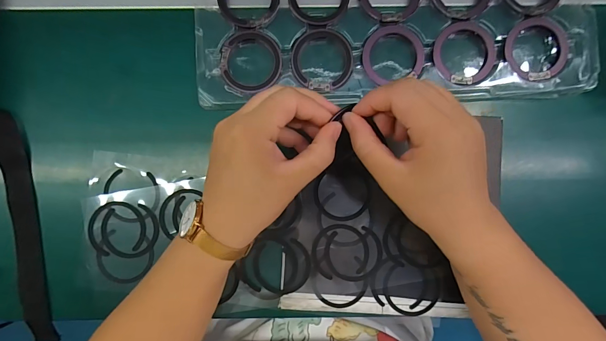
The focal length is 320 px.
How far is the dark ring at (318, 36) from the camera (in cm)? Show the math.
Edges: (323, 28), (323, 91)
Real size ≈ 5.9 cm
Size in pixels = 91 - 28 = 63 px
Depth = focal length · real size / size in pixels = 320 · 5.9 / 63 = 30.0 cm
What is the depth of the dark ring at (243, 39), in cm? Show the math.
Edges: (251, 30), (251, 93)
Real size ≈ 5.9 cm
Size in pixels = 93 - 30 = 63 px
Depth = focal length · real size / size in pixels = 320 · 5.9 / 63 = 30.0 cm
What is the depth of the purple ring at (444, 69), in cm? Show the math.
Edges: (432, 52), (496, 52)
Real size ≈ 6.1 cm
Size in pixels = 496 - 432 = 64 px
Depth = focal length · real size / size in pixels = 320 · 6.1 / 64 = 30.5 cm
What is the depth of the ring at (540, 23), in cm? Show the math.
Edges: (536, 16), (536, 81)
Real size ≈ 6.0 cm
Size in pixels = 81 - 16 = 65 px
Depth = focal length · real size / size in pixels = 320 · 6.0 / 65 = 29.5 cm
